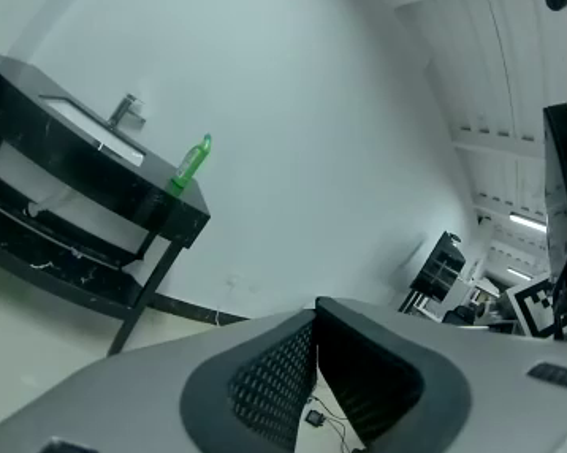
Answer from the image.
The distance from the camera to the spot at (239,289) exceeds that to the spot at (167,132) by 599 millimeters.
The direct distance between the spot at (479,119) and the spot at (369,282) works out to 2080 millimeters.
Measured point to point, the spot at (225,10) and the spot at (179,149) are 749 millimeters apart.
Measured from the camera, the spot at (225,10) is 892 millimeters away.
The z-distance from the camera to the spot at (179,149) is 1127 millimeters.
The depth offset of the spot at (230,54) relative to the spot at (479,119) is -800 millimeters.
